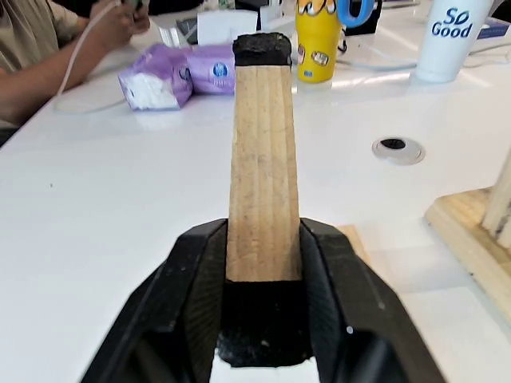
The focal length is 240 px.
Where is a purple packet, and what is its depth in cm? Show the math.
Location: (156, 83)
Edges: (120, 82), (189, 73)
Span in the image = sqrt((189 - 120)**2 + (82 - 73)**2) = 70 px
Real span ~ 11.8 cm
Depth = focal length * real span / span in the image = 240 * 11.8 / 70 = 40.5 cm
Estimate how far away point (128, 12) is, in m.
0.555
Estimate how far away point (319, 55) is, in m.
0.428
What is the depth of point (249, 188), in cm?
10.2
